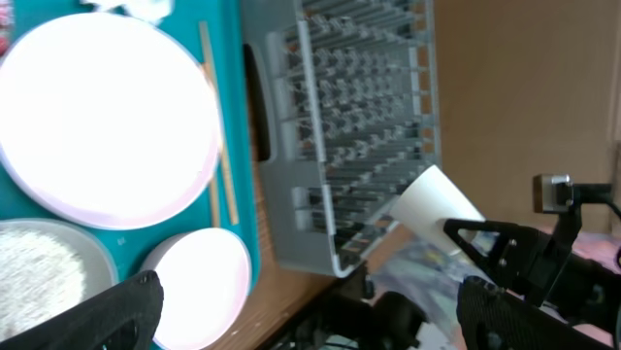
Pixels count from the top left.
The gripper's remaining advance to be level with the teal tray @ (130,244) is 168 mm.
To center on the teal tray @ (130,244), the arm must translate left.
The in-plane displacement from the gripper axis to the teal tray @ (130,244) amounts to 172 mm left and 118 mm down.
